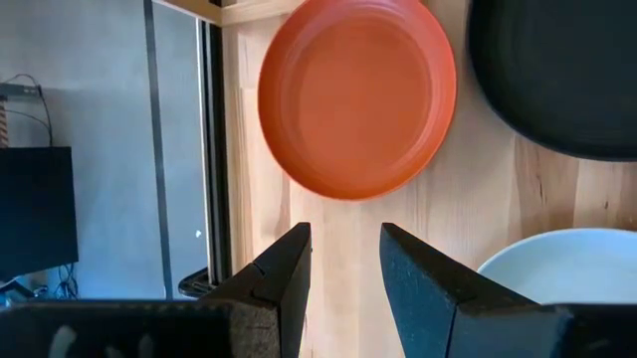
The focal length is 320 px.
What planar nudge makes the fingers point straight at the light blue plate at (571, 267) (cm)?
right: 19.0 cm, down: 9.5 cm
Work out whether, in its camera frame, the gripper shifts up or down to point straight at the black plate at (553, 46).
up
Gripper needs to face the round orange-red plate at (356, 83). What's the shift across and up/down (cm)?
right: 2.4 cm, up: 3.9 cm
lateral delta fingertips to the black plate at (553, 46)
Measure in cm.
right: 16.5 cm
